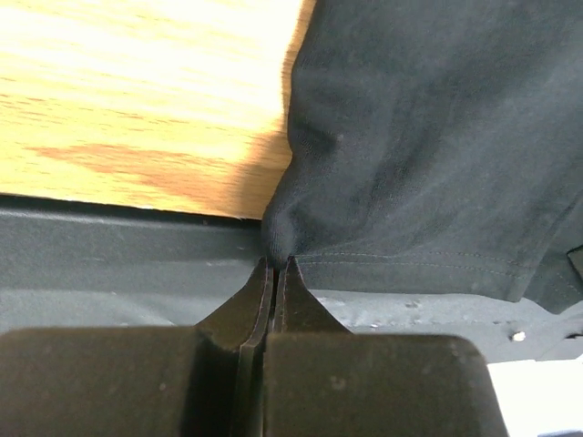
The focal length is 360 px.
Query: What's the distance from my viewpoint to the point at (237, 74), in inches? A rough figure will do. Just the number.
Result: 4
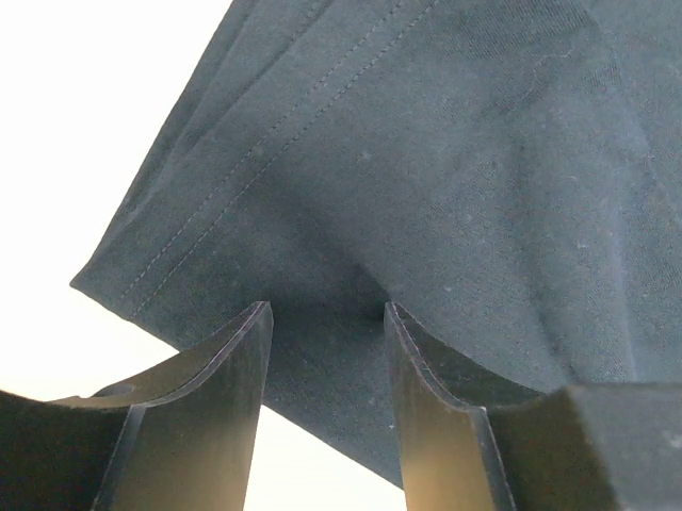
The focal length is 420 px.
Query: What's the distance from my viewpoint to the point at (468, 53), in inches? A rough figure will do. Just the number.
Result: 5
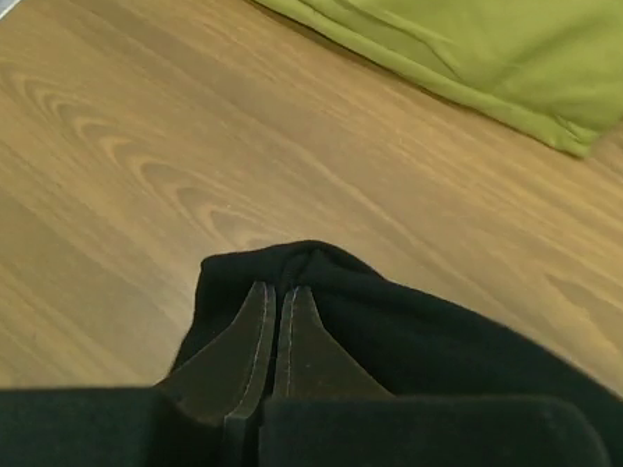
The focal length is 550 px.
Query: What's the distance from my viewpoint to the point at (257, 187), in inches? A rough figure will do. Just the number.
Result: 12
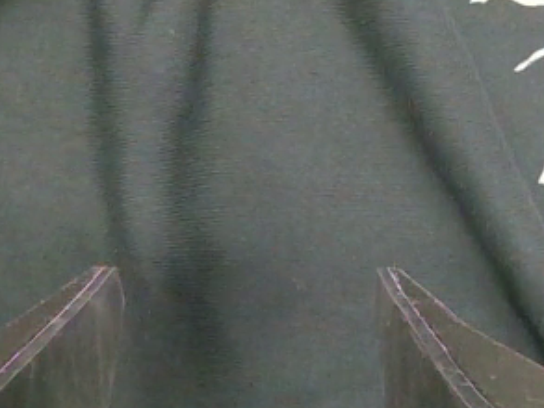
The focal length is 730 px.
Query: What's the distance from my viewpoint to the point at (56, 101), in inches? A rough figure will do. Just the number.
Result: 8
